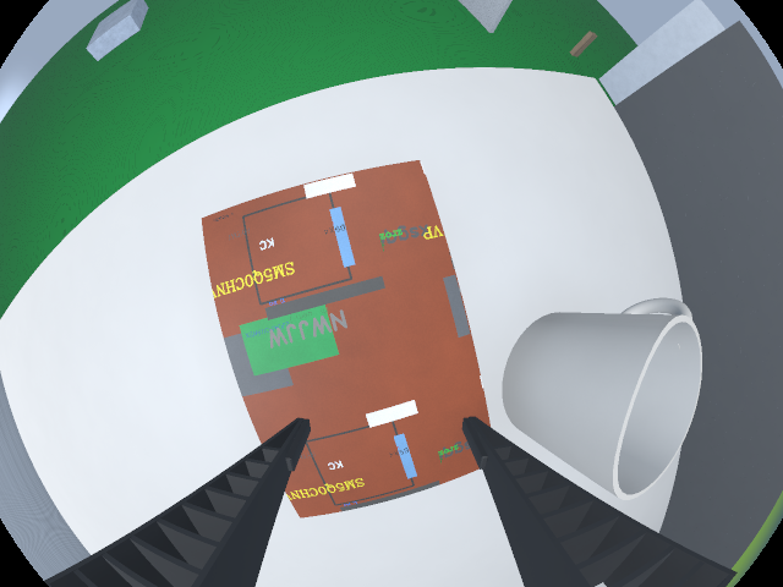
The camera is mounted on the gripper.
Q1. Are the gripper fingertips closer than 19 cm to the mug?
A1. Yes

Q2. Are the gripper fingertips closer than 11 cm to the book?
A2. Yes

Q3. Are the gripper fingertips closer than 7.5 cm to the spot at (193, 242)?
A3. No

Q4. Are the gripper fingertips closer than 20 cm to the spot at (277, 520)?
A4. Yes

Q5. Are the gripper fingertips closer than 50 cm to the spot at (267, 116)?
A5. Yes

